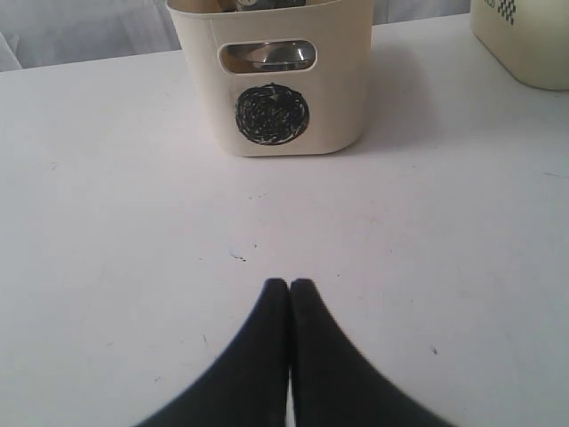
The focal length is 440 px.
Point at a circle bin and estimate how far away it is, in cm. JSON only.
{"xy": [279, 75], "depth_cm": 36.2}
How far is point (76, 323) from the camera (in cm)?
30.2
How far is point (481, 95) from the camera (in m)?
0.479
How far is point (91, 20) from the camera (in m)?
0.726
